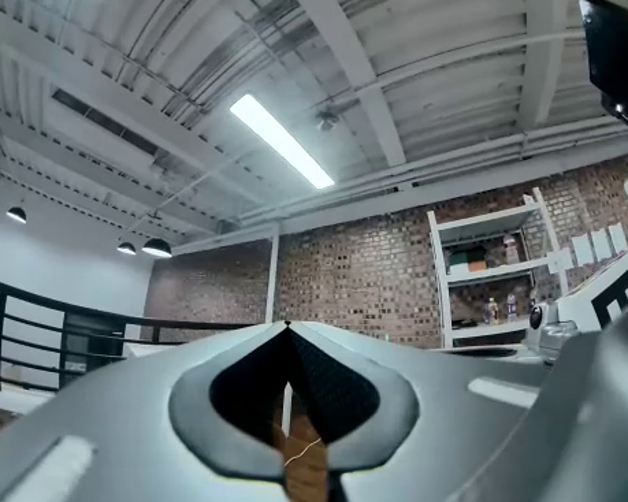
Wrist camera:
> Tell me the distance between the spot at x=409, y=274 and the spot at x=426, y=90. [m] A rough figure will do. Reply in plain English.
I get 1.9 metres.
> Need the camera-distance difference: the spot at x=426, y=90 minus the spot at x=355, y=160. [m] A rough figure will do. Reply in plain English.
Roughly -1.0 metres.
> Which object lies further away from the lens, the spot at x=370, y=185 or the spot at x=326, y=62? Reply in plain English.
Probably the spot at x=370, y=185.
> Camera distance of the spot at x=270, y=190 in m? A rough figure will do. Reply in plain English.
3.0 metres.
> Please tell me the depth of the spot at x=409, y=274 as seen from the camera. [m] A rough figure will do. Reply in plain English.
I'd estimate 2.3 metres.
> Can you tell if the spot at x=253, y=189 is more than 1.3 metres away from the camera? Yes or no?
Yes
